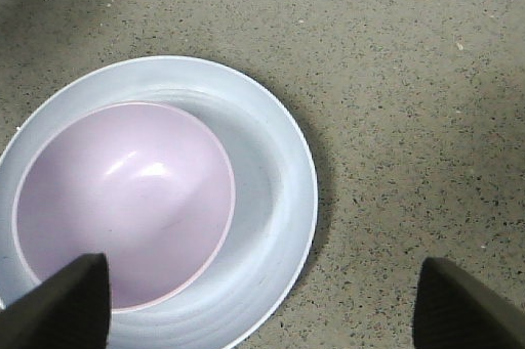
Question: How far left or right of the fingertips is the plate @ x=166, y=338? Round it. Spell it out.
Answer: left: six centimetres

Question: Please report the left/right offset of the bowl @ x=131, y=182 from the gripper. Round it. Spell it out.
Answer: left: nine centimetres

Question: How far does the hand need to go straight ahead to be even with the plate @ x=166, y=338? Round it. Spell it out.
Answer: fifteen centimetres

